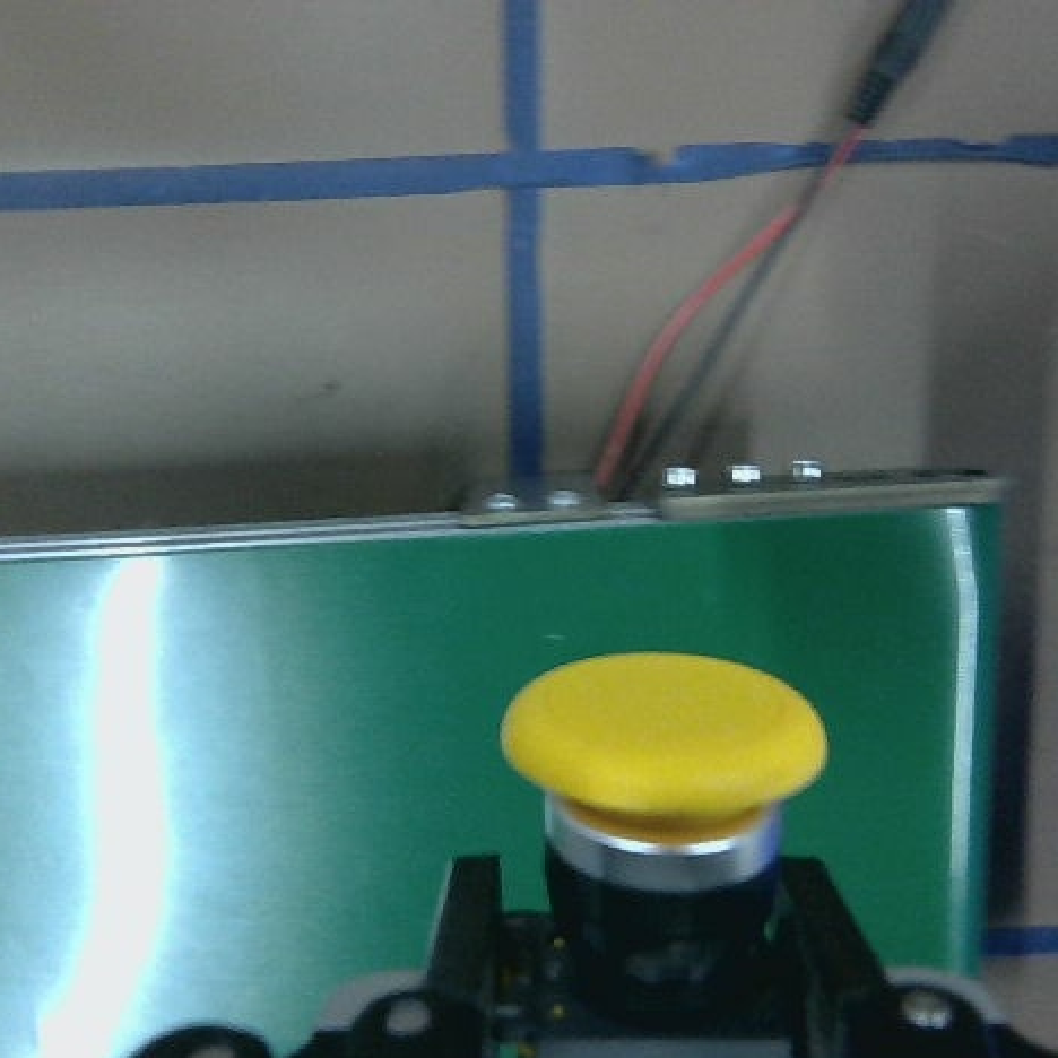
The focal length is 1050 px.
<question>Does the yellow button surpass 10 centimetres in width?</question>
<answer>no</answer>
